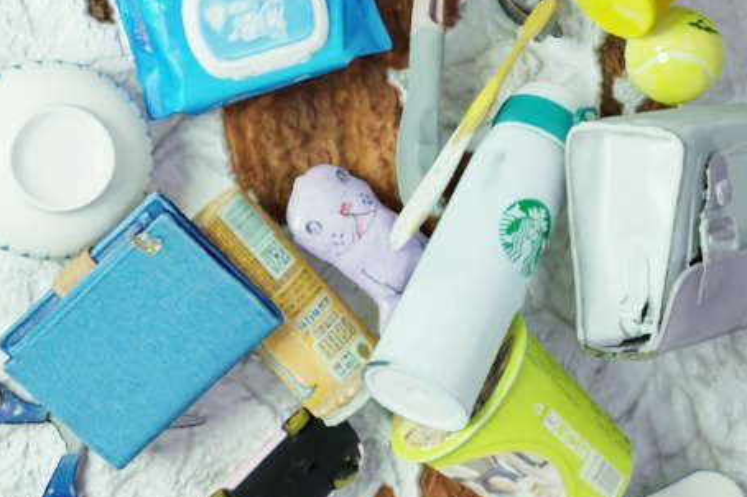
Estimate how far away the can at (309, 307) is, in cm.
89.3
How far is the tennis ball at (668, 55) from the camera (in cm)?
99.6
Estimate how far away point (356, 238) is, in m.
0.905
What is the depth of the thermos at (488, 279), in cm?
90.7
